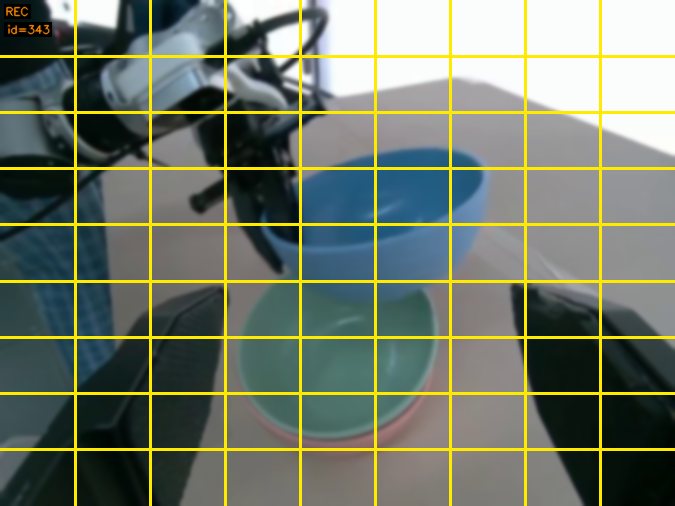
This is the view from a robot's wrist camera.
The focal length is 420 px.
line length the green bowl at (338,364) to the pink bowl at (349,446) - 8 cm
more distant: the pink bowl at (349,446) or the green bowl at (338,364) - The green bowl
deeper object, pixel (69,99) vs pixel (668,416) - Pixel (69,99)
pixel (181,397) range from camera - 7 cm
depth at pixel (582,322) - 7 cm
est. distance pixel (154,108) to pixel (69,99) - 10 cm
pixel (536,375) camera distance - 9 cm
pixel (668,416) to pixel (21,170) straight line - 36 cm
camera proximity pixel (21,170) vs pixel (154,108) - Pixel (154,108)
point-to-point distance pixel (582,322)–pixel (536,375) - 2 cm
